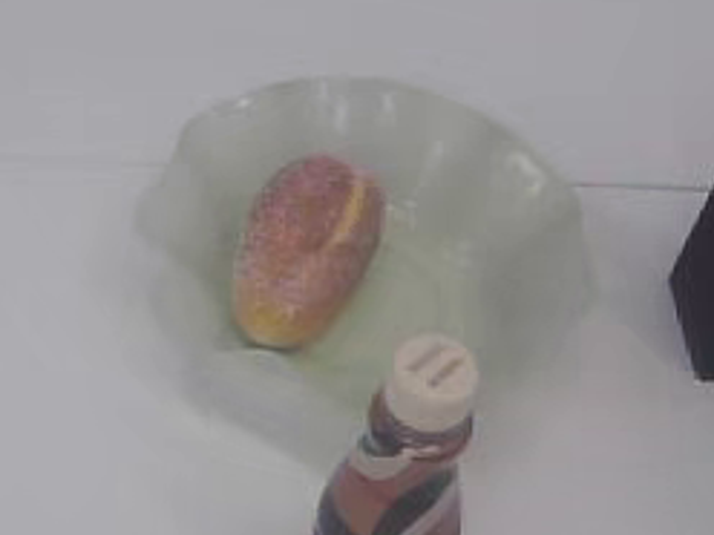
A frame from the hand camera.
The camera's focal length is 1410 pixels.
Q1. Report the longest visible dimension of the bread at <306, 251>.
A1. ~0.098 m

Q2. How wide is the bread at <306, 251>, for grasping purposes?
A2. ~0.058 m

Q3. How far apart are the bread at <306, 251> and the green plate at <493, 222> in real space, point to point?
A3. ~0.122 m

